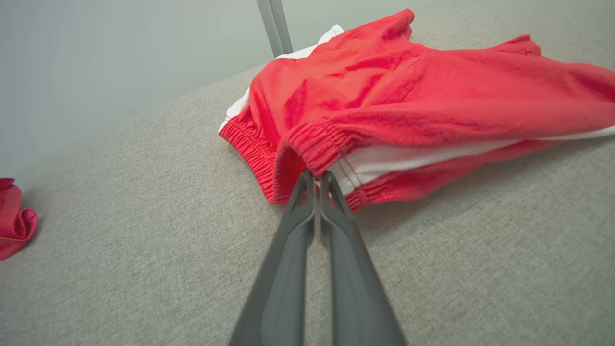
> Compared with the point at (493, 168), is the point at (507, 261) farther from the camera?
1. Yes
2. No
2. No
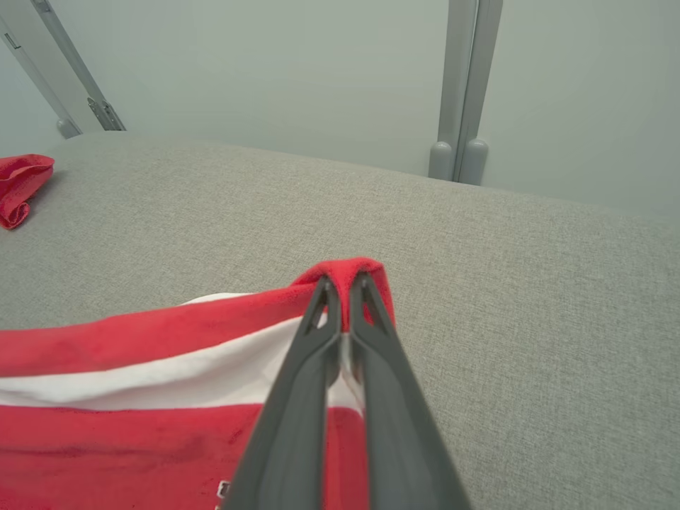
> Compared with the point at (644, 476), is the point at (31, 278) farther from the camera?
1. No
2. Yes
2. Yes
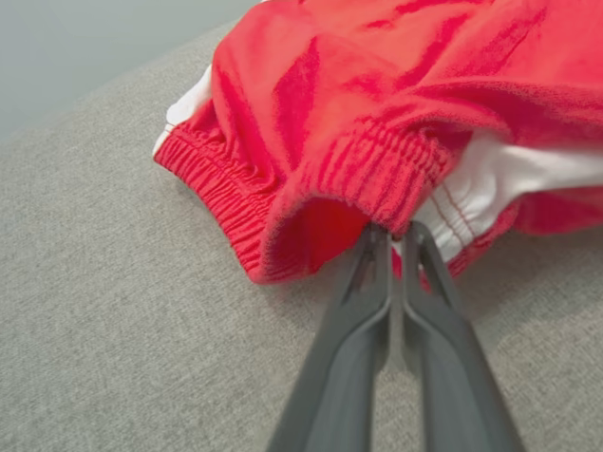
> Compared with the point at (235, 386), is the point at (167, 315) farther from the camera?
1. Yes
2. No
1. Yes
